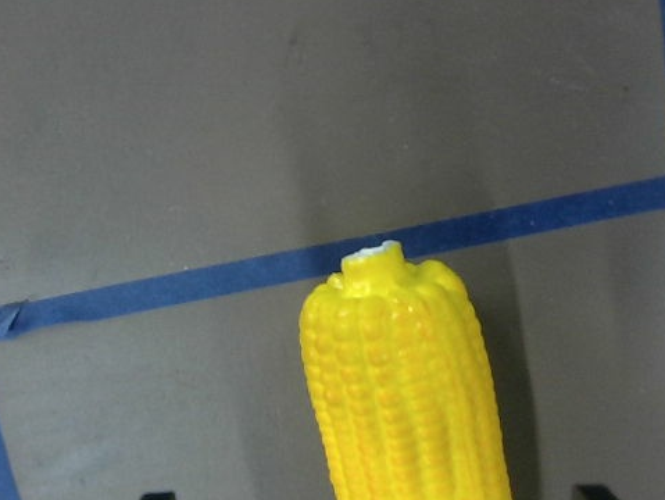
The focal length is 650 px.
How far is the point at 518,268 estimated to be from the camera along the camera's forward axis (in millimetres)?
205

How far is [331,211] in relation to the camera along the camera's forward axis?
0.200 meters

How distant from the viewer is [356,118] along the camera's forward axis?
0.195 m

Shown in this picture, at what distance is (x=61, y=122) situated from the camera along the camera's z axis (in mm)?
192

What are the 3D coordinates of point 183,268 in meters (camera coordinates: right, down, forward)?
(-0.046, 0.006, 0.201)

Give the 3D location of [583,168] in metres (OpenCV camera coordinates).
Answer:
(0.077, -0.025, 0.200)

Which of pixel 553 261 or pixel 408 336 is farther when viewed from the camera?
pixel 553 261

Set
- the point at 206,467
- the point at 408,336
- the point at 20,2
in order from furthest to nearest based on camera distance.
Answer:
the point at 206,467
the point at 20,2
the point at 408,336

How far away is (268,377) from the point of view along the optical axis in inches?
8.17

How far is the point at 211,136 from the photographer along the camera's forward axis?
194 mm

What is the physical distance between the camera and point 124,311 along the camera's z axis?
7.95 inches

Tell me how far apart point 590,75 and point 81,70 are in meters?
0.151

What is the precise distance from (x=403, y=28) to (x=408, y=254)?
6.8 centimetres

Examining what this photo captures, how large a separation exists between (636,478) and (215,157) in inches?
6.94

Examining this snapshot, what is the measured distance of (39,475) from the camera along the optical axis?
0.688ft

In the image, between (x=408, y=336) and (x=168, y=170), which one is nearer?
(x=408, y=336)

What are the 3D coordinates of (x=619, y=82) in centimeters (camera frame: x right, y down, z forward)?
(8.6, -5.0, 19.6)

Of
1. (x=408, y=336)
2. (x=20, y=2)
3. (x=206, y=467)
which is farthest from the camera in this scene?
(x=206, y=467)

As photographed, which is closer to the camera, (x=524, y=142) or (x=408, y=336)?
(x=408, y=336)

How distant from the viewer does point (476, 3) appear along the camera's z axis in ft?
0.627

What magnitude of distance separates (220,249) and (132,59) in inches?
2.42

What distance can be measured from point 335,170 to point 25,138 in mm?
93

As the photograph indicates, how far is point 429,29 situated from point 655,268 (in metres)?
0.104
